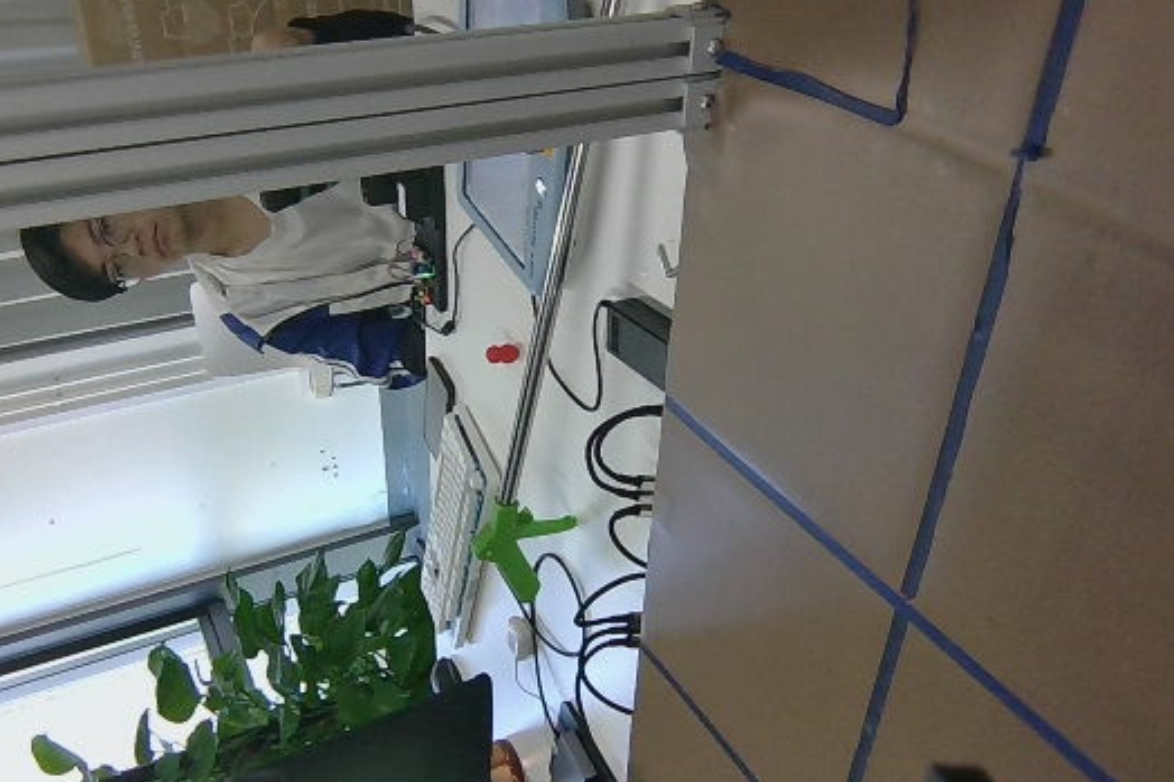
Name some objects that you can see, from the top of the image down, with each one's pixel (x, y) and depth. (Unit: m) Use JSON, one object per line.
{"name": "black power adapter", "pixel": [637, 328], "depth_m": 0.850}
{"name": "white keyboard", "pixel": [462, 489], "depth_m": 1.348}
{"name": "green plastic clamp", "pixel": [498, 543], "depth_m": 1.073}

